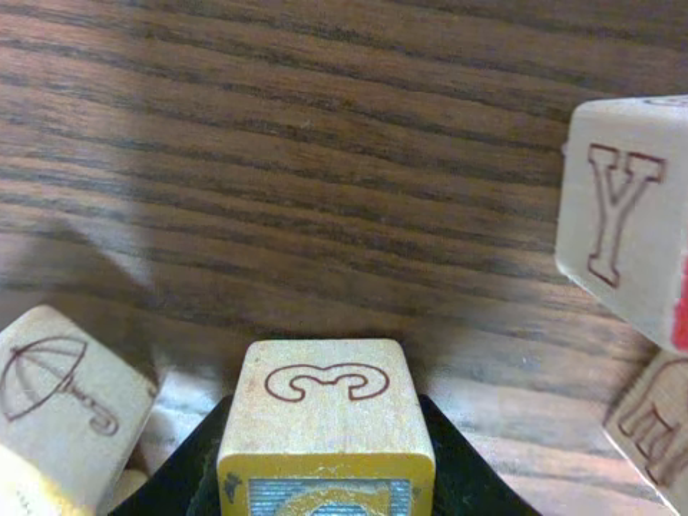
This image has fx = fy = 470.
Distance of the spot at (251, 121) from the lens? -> 0.077 m
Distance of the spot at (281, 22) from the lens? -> 0.072 m
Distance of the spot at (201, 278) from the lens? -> 0.086 m
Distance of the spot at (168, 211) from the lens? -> 0.081 m
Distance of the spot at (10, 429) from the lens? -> 0.064 m
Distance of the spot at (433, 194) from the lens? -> 0.083 m
